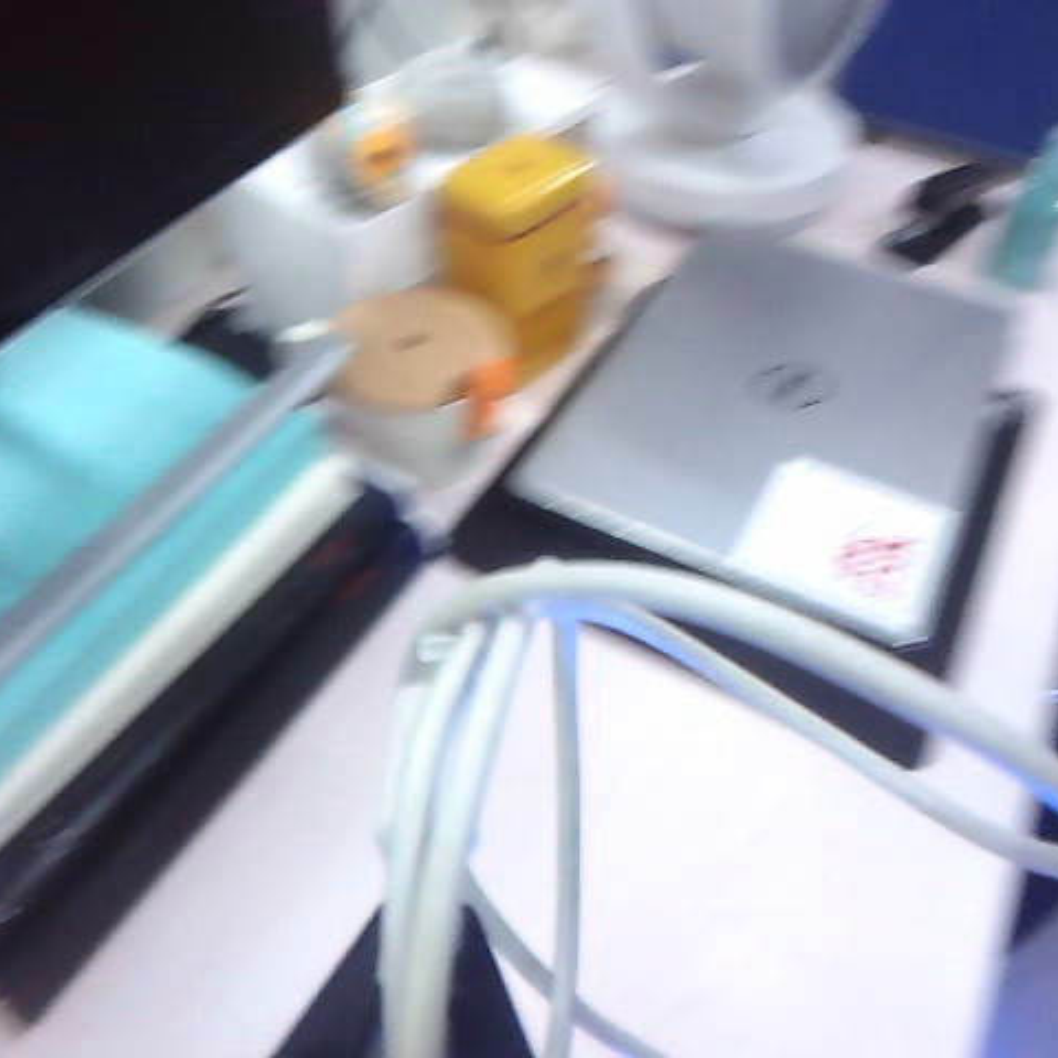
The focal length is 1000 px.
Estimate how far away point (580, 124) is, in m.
0.679
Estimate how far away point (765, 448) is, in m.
0.591
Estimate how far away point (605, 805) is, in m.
0.459
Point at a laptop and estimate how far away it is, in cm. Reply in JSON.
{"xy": [776, 435], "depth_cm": 59.8}
